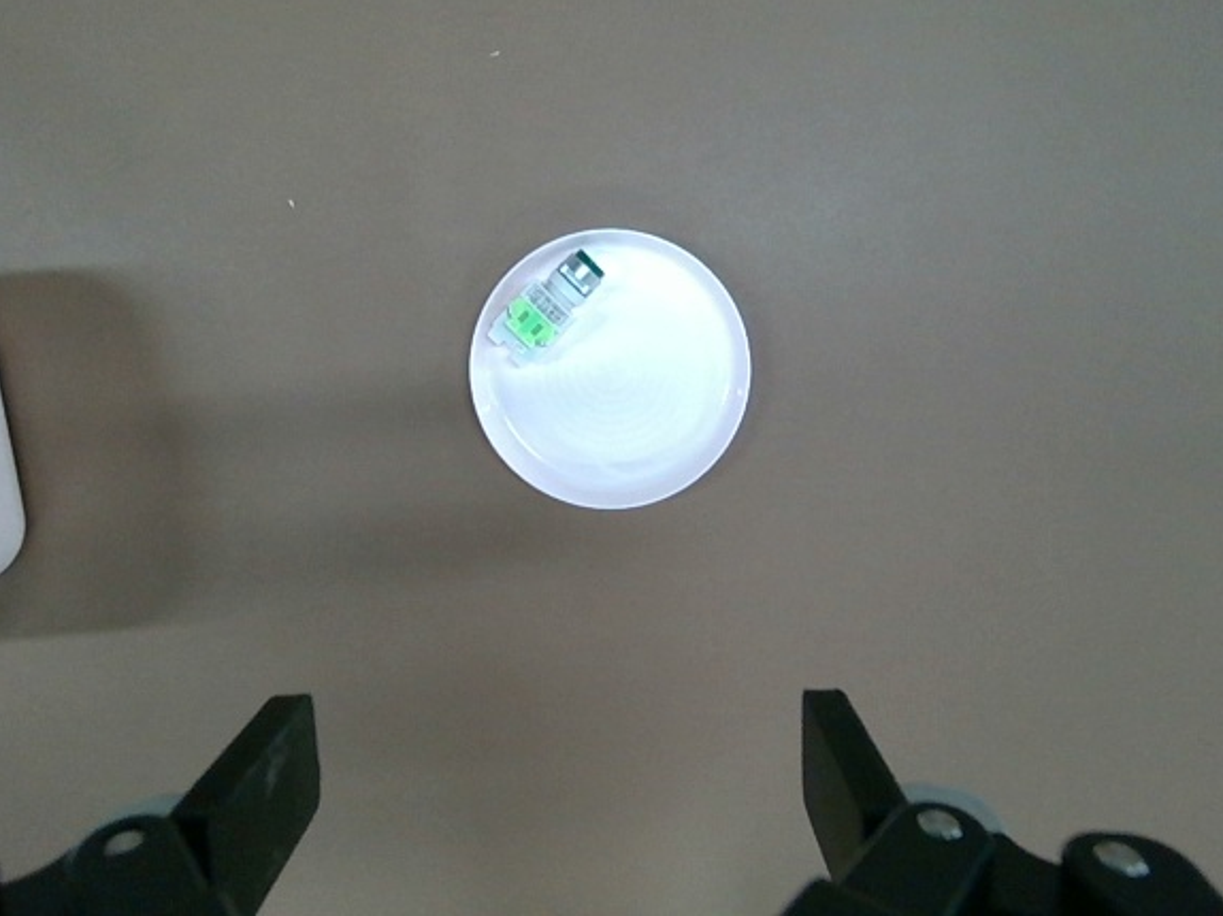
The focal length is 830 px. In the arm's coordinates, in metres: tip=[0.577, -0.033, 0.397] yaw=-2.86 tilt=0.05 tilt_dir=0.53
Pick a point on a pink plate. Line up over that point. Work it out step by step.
Pink plate: pixel (663, 437)
Where the gripper would land: (619, 421)
Error right in the image ≈ 0.030 m
Error up in the image ≈ -0.012 m
Image right, in the arm's axes = (cos(yaw), sin(yaw)) = (cos(-2.86), sin(-2.86)) = (-0.961, -0.278)
Image up, in the arm's axes = (-sin(yaw), cos(yaw)) = (0.278, -0.961)
Move = error right · image right + error up · image up = 0.030 · (-0.961, -0.278) + (-0.012) · (0.278, -0.961) = (-0.032, 0.003) m
New position = tip + move = (0.577, -0.033) + (-0.032, 0.003) = (0.545, -0.030) m
Length of the move = √((-0.032)² + 0.003²) = 0.032 m
Lined up already (within 0.02 m)? 0.032 ≥ 0.02, so no
